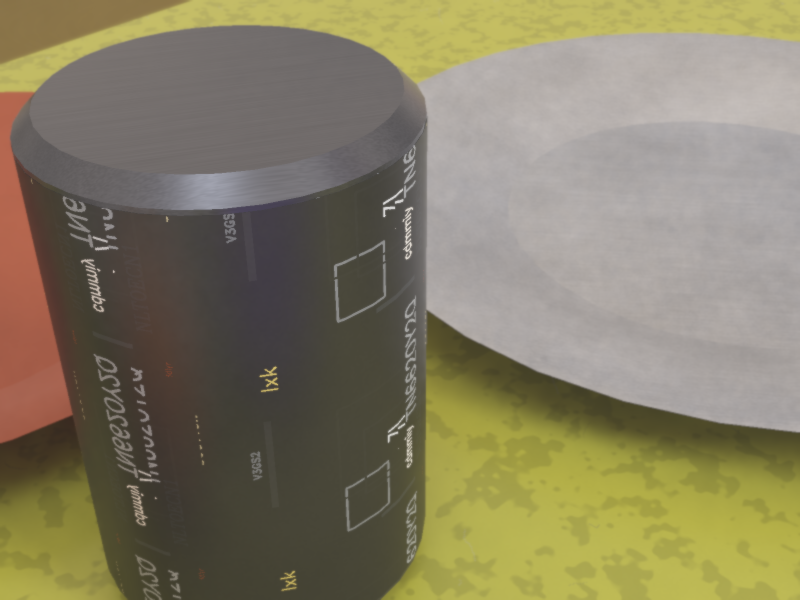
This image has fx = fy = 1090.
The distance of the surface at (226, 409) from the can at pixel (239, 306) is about 2.2 centimetres.
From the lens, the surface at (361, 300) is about 18.8 centimetres away.
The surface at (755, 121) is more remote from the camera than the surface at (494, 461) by 15.4 centimetres.
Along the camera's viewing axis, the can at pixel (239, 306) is 17.7 centimetres out.
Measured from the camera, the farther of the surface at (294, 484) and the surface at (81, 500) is the surface at (81, 500).
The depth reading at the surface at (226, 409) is 18.9 centimetres.
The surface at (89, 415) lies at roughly 20.4 centimetres from the camera.
